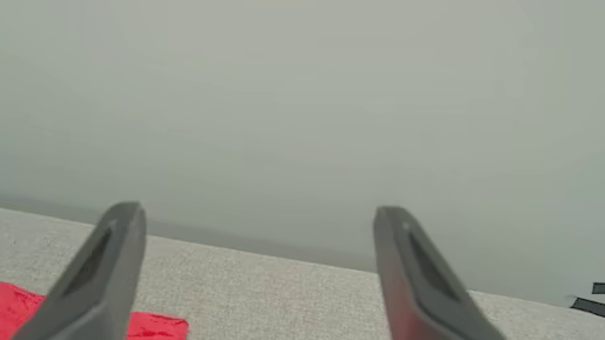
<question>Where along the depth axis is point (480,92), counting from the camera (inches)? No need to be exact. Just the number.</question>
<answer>22</answer>
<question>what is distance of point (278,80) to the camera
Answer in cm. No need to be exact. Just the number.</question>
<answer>56</answer>
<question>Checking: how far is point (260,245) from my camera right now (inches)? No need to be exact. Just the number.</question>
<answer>28</answer>
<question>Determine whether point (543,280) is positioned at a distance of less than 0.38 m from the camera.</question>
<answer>no</answer>
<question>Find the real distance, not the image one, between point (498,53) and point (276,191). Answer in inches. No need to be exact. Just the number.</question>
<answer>11</answer>
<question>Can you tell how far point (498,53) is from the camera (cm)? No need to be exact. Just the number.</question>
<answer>52</answer>
